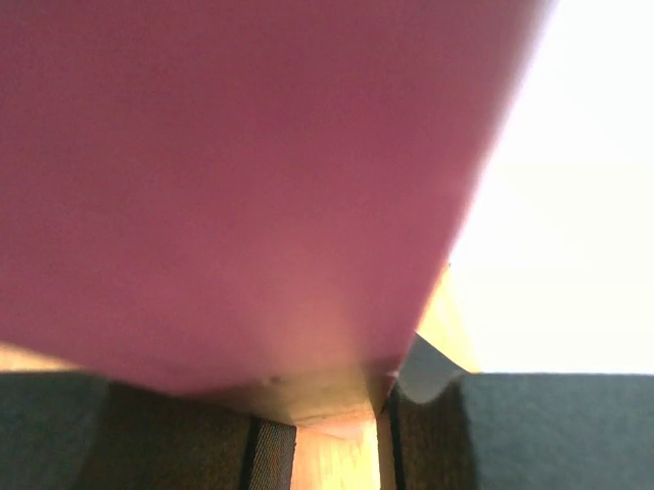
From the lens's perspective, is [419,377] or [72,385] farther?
[419,377]

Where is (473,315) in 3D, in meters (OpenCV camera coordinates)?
(0.212, 0.102, 0.620)

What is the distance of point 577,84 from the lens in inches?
21.79

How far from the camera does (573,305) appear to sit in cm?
52.4

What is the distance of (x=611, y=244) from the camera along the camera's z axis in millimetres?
502

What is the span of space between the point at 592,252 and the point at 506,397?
1.890ft

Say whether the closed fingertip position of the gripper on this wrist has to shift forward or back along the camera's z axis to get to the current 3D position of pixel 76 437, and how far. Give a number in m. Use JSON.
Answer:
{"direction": "back", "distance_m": 0.114}

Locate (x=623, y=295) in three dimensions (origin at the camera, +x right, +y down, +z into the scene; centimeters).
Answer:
(34.5, 5.9, 48.5)

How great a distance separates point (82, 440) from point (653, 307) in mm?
575

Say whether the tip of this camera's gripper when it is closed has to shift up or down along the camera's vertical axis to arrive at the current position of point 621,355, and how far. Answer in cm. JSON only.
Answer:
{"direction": "down", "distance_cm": 10.9}

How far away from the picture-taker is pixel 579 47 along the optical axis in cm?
55.8

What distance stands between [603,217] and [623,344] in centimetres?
15.1

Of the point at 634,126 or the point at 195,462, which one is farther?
the point at 634,126

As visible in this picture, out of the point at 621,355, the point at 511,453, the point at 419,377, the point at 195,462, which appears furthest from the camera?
the point at 621,355

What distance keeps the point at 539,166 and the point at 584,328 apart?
22.0cm

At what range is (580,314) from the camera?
1.693 feet

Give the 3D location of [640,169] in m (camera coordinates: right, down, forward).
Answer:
(0.368, -0.088, 0.488)

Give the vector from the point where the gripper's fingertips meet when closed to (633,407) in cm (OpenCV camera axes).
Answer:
(1.8, -0.7, -11.8)

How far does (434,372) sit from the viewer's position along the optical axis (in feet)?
0.261

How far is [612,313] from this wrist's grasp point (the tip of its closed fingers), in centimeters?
48.0

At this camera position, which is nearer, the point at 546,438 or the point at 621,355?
the point at 546,438

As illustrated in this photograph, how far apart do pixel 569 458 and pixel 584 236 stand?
0.582m

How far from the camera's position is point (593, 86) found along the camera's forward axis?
53.9 cm

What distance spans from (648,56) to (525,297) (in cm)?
32.8

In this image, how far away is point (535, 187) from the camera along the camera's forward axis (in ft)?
1.898

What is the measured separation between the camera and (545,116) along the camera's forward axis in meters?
0.581

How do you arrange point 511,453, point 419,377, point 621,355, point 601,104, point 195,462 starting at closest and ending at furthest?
point 511,453
point 195,462
point 419,377
point 621,355
point 601,104
